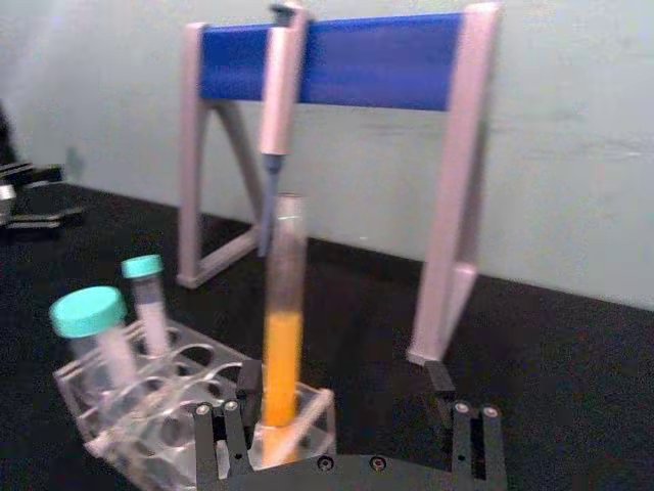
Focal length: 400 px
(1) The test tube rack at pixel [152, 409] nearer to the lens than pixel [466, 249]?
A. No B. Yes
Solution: B.
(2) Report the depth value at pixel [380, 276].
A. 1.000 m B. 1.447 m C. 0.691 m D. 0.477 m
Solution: D.
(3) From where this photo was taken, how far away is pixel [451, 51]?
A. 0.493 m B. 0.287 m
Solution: B.
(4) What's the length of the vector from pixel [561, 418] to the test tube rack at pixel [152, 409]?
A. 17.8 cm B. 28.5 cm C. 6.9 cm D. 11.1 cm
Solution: B.
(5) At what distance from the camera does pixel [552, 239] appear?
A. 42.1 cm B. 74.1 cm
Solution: A.
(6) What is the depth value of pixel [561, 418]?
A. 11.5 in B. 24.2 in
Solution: A.
